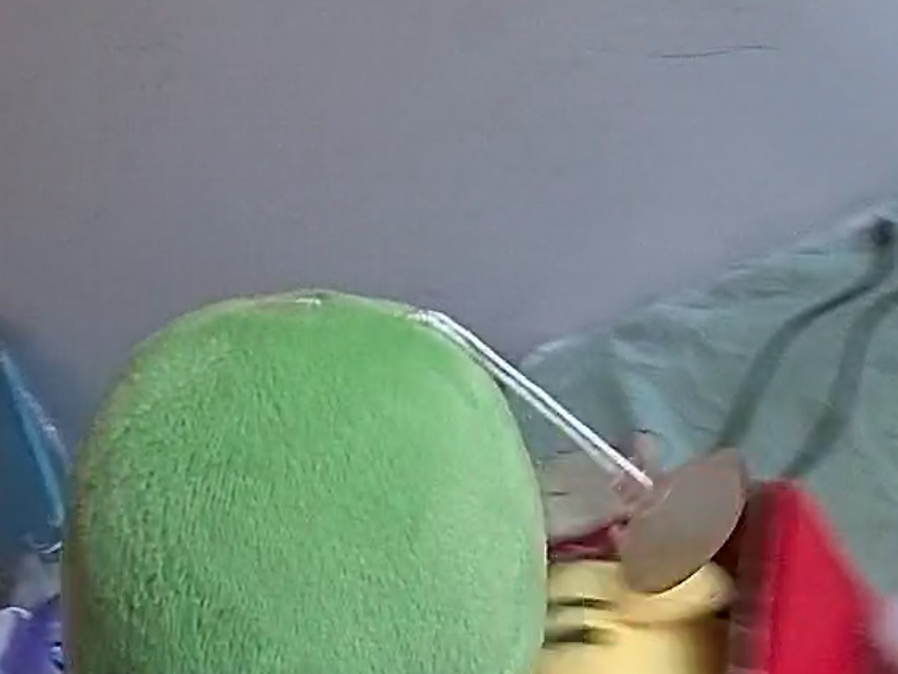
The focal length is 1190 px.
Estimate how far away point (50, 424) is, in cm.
111.7
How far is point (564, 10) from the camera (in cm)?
63.9
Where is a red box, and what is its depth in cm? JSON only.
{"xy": [793, 654], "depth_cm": 27.8}
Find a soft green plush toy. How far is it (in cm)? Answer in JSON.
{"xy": [300, 654], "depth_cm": 13.4}
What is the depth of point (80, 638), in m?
0.143
